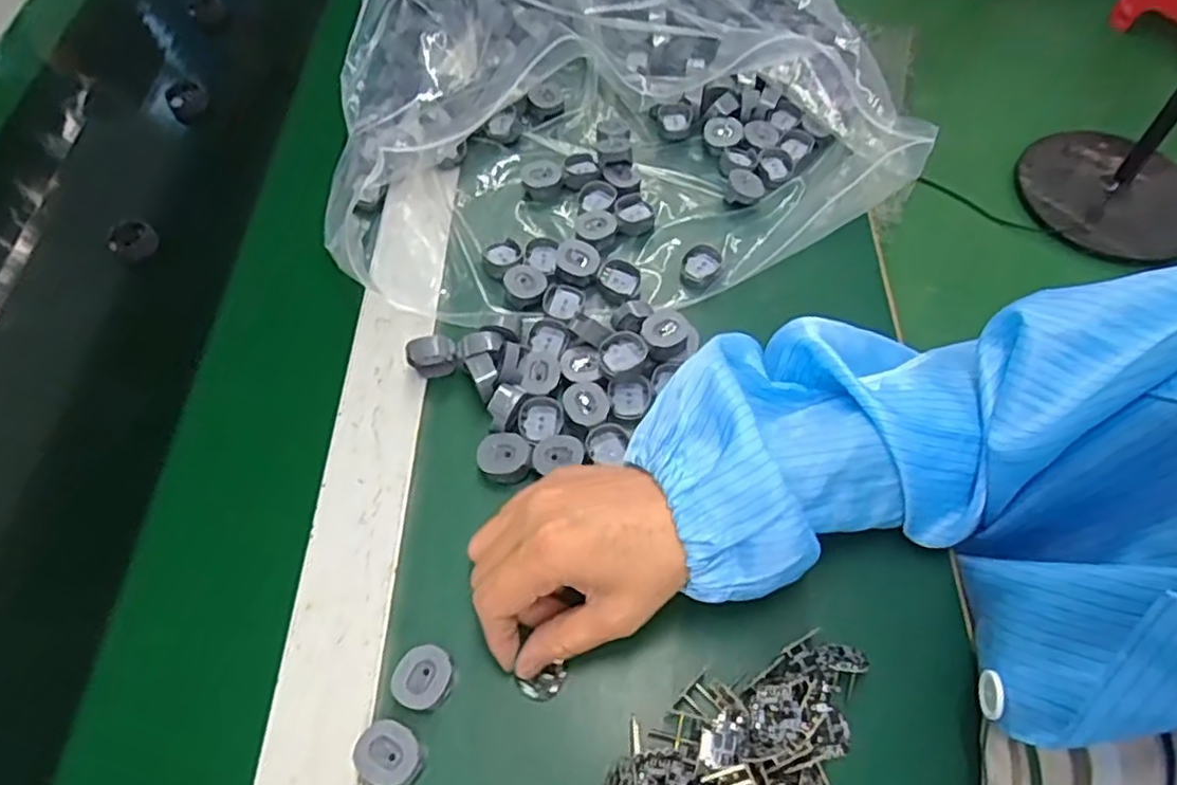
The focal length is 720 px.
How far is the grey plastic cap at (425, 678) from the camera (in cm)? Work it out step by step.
Edge pixels: (421, 645), (421, 712)
Actual size ≈ 3.2 cm
Apparent size = 712 - 645 = 67 px
Depth = focal length * actual size / apparent size = 720 * 3.2 / 67 = 34.4 cm
